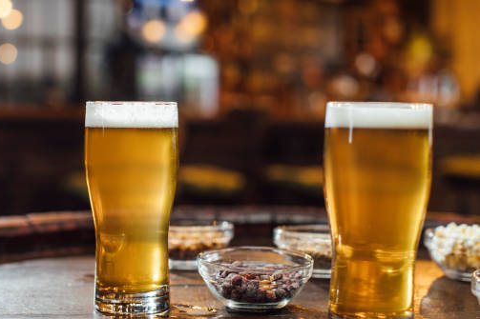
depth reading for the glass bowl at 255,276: 33.2 inches
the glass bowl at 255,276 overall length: 3.5 inches
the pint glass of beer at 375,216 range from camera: 29.5 inches
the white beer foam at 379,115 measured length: 3.0 inches
